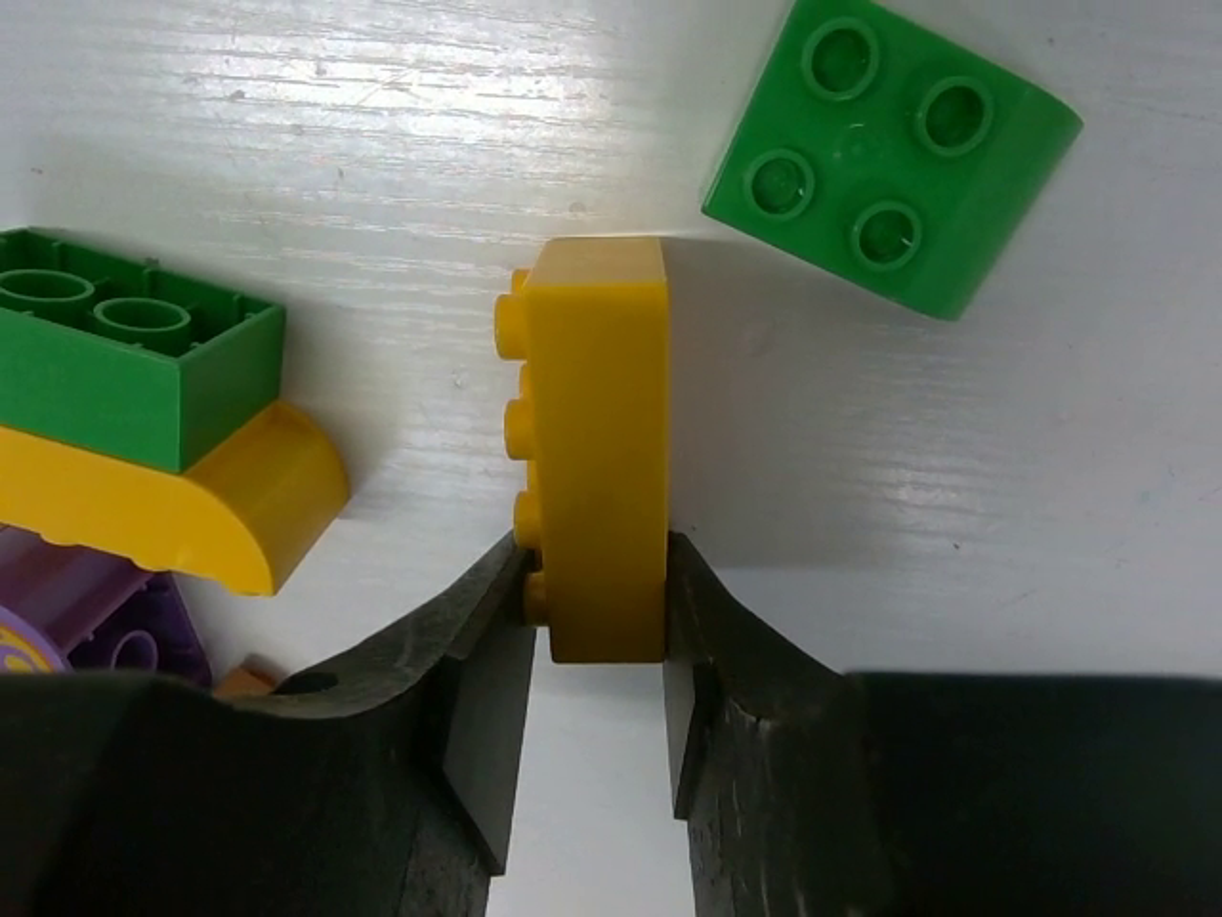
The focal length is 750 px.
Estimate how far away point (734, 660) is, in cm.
8.4
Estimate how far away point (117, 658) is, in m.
0.150
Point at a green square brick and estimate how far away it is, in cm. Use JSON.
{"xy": [888, 157], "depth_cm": 9.9}
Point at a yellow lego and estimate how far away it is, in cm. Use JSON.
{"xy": [583, 316], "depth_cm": 9.8}
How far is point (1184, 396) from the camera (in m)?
0.129
